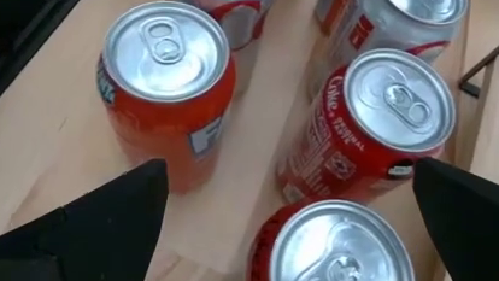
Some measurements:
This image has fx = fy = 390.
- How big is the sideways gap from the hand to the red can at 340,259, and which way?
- right 0.019 m
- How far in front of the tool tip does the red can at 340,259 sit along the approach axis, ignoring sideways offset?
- ~0.017 m
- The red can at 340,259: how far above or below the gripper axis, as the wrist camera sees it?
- down 0.047 m
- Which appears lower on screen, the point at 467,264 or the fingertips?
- the point at 467,264
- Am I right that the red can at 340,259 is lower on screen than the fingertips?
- yes
